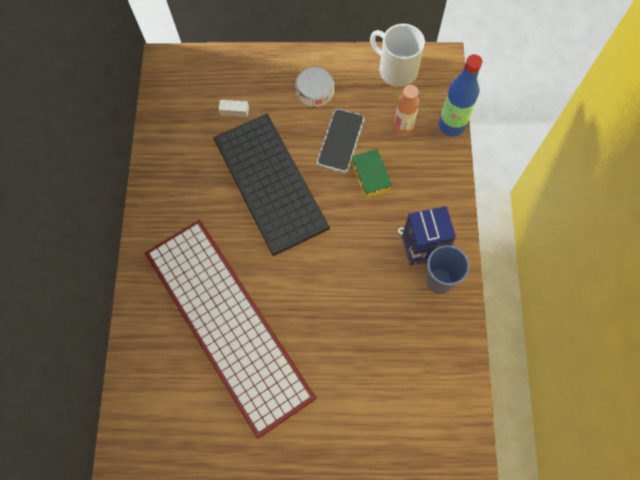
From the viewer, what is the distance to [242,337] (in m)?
1.226

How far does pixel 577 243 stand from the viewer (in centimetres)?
165.2

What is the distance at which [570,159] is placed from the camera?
1.702 metres

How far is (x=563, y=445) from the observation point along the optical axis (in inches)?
68.82

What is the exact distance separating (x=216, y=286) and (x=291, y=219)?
0.203 m

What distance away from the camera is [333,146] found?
1.371m

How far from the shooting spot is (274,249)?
1.288 meters

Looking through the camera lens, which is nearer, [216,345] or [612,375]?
[216,345]

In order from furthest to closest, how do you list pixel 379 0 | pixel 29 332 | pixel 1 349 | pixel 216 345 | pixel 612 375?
pixel 379 0, pixel 612 375, pixel 216 345, pixel 29 332, pixel 1 349

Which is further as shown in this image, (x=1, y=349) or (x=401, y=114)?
(x=401, y=114)

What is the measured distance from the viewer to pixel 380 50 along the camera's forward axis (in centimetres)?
142.6

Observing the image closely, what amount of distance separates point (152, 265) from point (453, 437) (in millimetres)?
668

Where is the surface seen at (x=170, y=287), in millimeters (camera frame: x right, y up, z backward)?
(-296, -94, -1265)

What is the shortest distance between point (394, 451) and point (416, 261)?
36.2 cm

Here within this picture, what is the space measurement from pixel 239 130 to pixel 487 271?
3.766ft

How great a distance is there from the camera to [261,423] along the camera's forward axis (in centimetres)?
117.2

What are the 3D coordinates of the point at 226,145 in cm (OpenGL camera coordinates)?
(-20.0, 20.2, -136.6)
